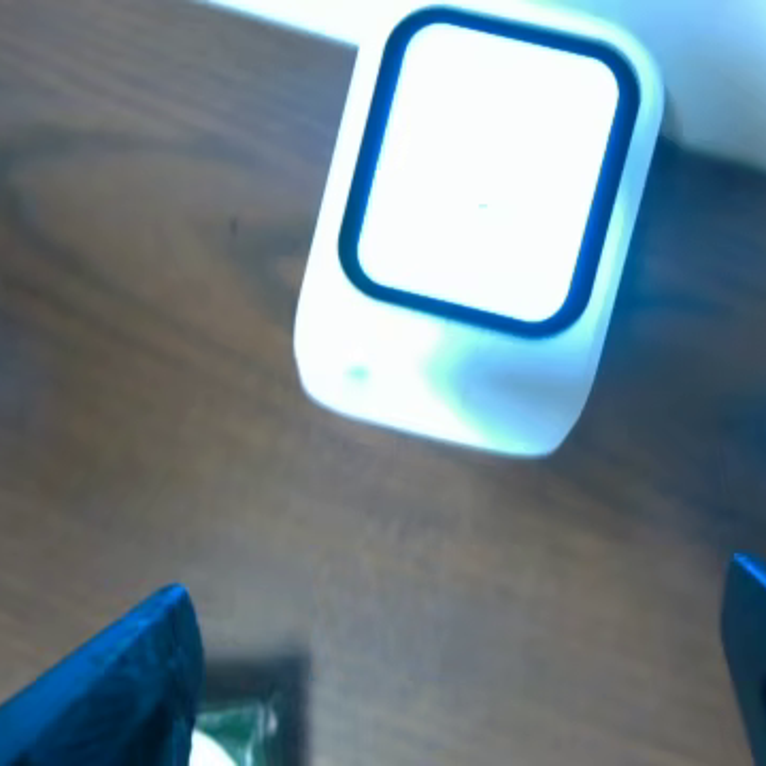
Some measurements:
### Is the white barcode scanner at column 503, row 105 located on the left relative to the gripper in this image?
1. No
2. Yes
1

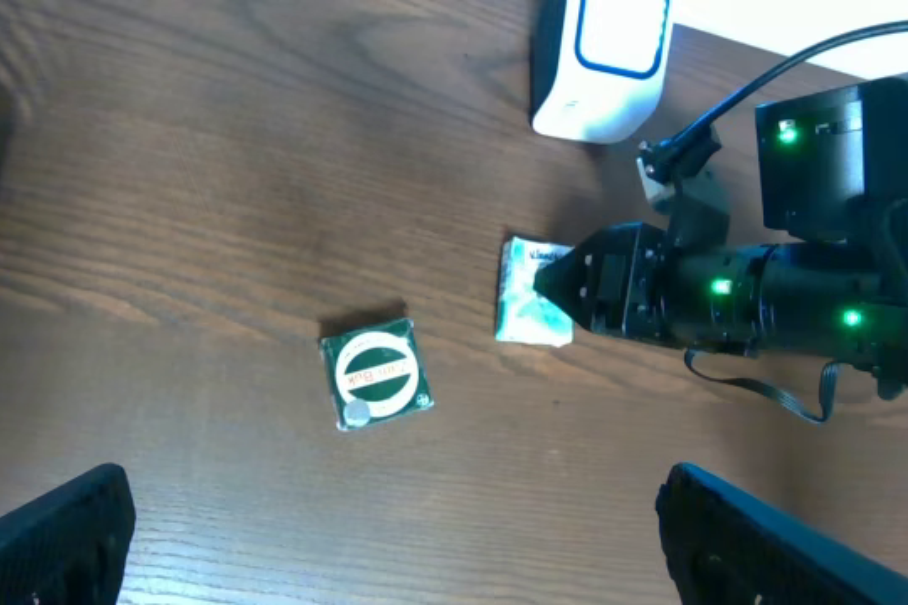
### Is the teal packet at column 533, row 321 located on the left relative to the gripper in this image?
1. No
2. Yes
1

